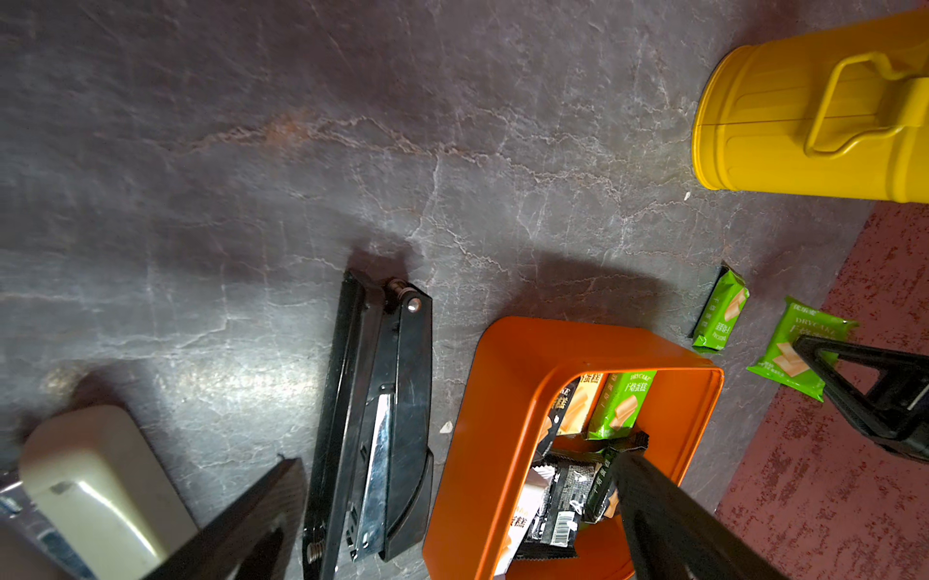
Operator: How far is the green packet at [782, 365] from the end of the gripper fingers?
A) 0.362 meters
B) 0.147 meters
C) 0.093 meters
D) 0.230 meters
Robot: A
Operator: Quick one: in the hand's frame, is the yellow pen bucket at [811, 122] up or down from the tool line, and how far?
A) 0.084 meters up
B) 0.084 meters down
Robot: A
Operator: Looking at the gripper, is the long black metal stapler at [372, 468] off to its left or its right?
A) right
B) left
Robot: B
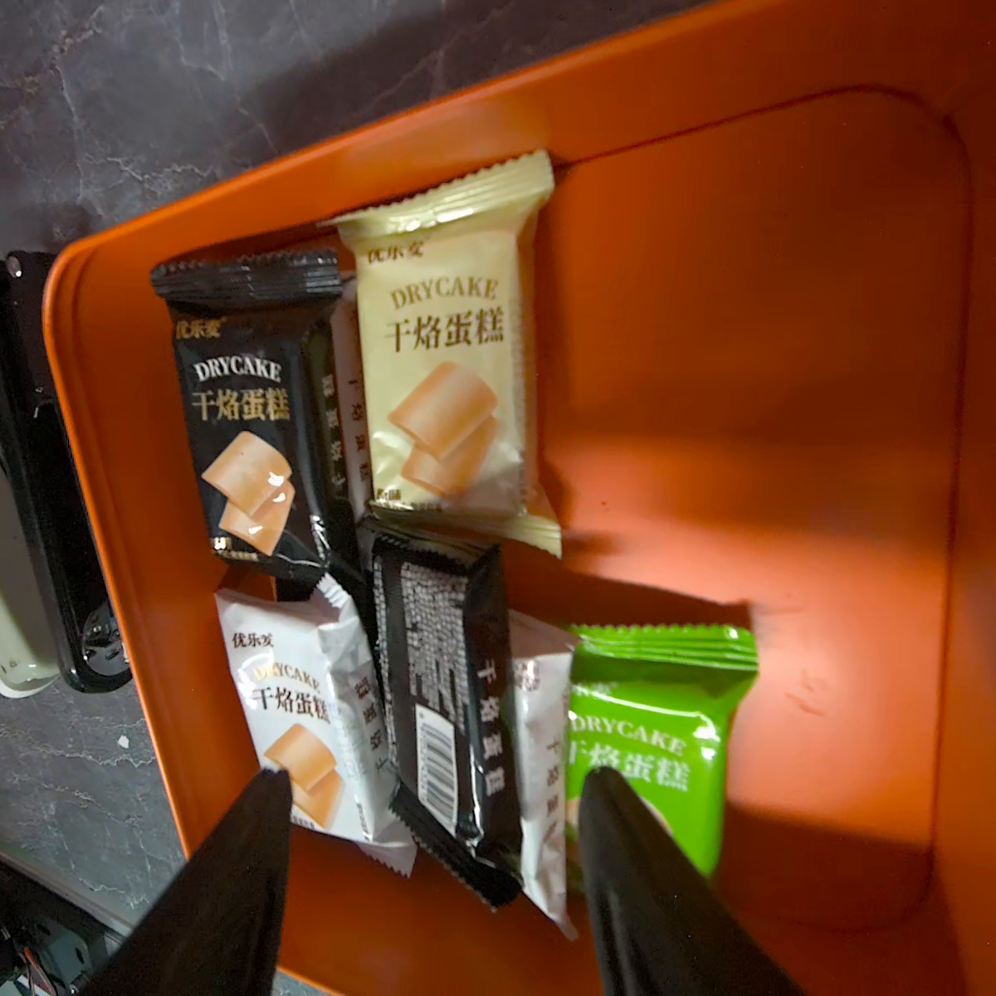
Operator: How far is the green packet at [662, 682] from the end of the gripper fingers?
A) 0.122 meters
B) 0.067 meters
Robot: B
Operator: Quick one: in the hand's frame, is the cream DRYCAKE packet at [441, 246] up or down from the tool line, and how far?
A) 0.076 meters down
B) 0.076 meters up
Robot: B
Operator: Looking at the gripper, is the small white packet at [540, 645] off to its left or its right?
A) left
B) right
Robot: B
